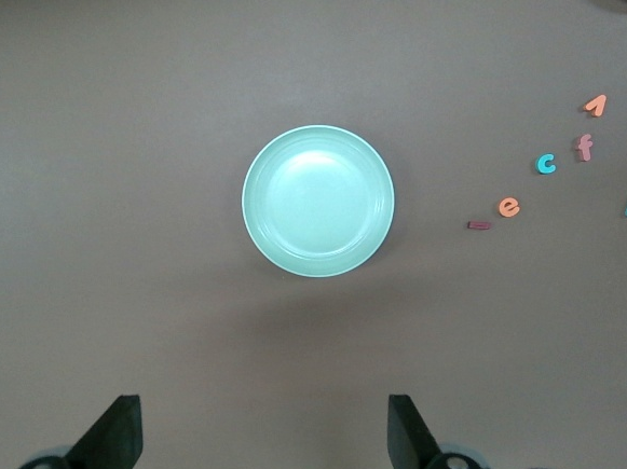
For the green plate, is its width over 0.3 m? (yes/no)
no
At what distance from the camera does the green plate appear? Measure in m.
0.560
